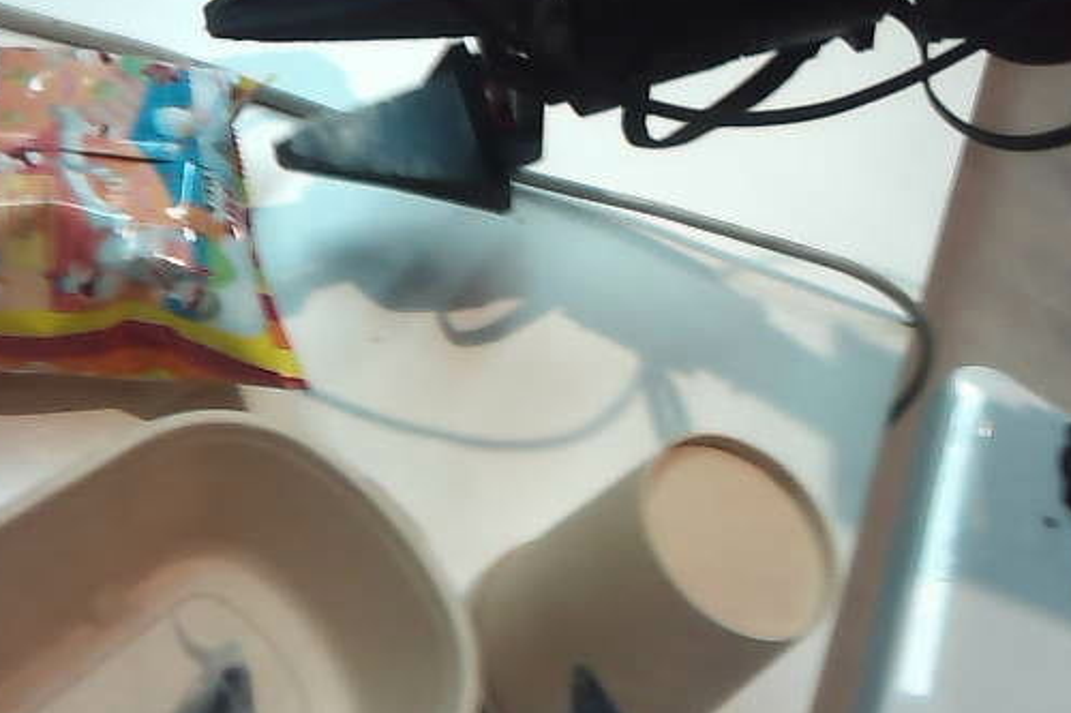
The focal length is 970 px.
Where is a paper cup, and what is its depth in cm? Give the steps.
Pixel: (692, 568)
Edge pixels: (580, 508), (713, 708)
Size in the image = sqrt((713 - 580)**2 + (708 - 508)**2) = 240 px
Physical size ~ 5.8 cm
Depth = focal length * physical size / size in the image = 970 * 5.8 / 240 = 23.4 cm
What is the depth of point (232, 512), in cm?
27.6
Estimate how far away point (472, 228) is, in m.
0.405
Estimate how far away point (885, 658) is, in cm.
36.8
